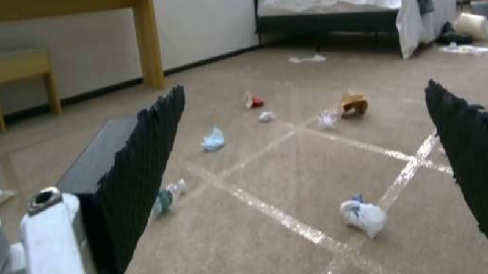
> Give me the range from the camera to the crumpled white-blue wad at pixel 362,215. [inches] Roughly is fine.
Approx. 34 inches
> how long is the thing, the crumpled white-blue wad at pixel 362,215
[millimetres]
Approx. 131 millimetres
